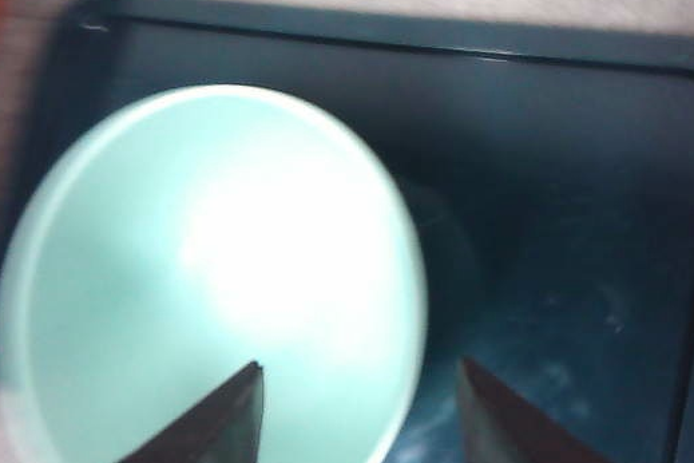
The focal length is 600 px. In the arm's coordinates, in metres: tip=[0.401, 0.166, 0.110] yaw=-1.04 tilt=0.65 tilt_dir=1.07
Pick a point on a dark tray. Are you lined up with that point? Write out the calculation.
Dark tray: at (615, 222)
Spot straight below the gripper: (396, 374)
Error right in the image ≈ 0.052 m
Error up in the image ≈ 0.044 m
Image right, in the arm's axes = (cos(yaw), sin(yaw)) = (cos(-1.04), sin(-1.04)) = (0.506, -0.862)
Image up, in the arm's axes = (-sin(yaw), cos(yaw)) = (0.862, 0.506)
Move = error right × image right + error up × image up = 0.052 × (0.506, -0.862) + 0.044 × (0.862, 0.506) = (0.064, -0.023) m
Goal = tip + move = (0.401, 0.166) + (0.064, -0.023) = (0.465, 0.143) m
Length of the move = √(0.064² + (-0.023)²) = 0.068 m
Lined up (within 0.02 m)? 0.068 ≥ 0.02, so no
